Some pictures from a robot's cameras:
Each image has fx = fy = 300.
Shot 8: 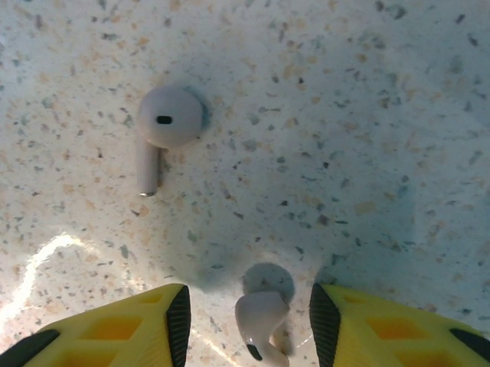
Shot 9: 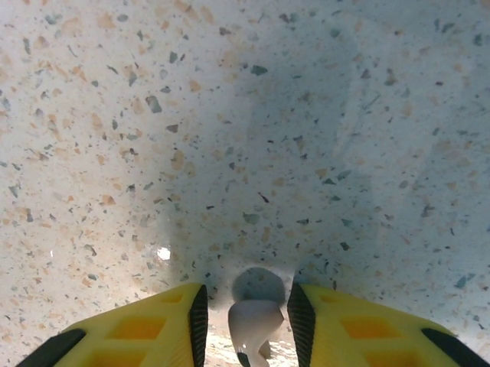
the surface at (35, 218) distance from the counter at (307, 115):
88 mm.
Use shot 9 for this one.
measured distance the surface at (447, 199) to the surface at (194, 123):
68 mm.
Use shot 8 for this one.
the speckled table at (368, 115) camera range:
73 mm.
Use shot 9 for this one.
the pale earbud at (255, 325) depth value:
86 mm.
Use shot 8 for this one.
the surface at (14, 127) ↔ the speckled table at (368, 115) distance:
108 mm.
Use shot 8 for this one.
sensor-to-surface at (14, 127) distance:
96 mm.
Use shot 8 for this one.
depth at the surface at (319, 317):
83 mm.
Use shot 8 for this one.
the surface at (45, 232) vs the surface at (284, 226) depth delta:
21 mm.
